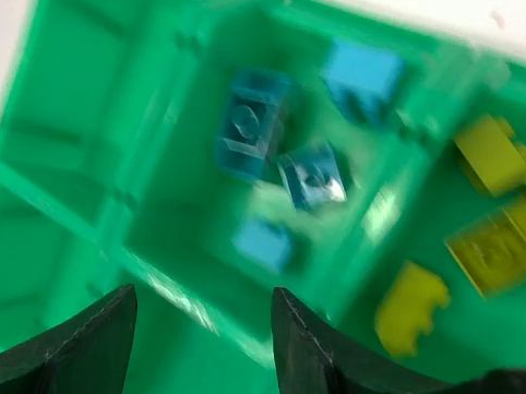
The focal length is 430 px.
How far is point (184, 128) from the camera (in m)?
0.236
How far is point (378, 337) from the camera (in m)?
0.235
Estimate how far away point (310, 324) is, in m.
0.107
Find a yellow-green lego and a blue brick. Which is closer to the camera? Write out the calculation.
Yellow-green lego: at (418, 291), depth ≈ 21.7 cm
Blue brick: at (263, 242), depth ≈ 25.7 cm
Comparison: 21.7 < 25.7
Answer: yellow-green lego
